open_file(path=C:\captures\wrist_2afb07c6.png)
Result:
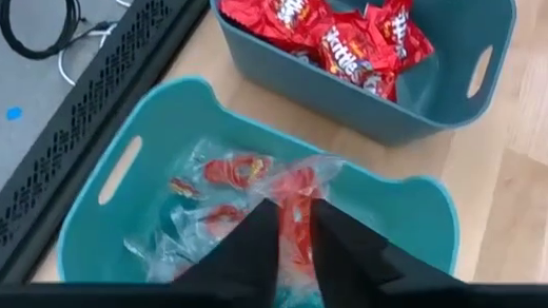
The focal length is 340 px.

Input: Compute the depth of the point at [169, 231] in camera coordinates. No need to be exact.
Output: 24 centimetres
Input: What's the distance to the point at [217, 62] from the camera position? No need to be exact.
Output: 30 centimetres
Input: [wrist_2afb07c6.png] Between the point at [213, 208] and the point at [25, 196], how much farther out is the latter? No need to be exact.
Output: 27 centimetres
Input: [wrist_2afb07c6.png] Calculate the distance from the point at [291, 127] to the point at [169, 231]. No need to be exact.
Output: 13 centimetres
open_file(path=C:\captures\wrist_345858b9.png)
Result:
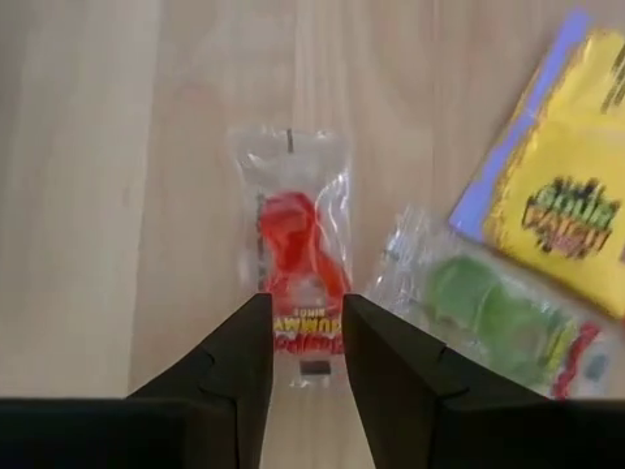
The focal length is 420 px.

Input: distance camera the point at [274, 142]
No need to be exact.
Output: 14 centimetres
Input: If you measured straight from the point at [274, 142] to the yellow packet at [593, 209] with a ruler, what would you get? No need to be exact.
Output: 10 centimetres
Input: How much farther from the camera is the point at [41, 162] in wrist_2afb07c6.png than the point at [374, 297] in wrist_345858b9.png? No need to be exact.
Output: 41 centimetres
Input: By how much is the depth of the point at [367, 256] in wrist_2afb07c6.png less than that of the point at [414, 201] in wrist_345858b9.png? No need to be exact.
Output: 7 centimetres
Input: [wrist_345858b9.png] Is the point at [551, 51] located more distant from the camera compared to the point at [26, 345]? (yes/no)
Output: Yes
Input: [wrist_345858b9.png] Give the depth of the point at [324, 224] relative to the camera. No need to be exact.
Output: 14 centimetres
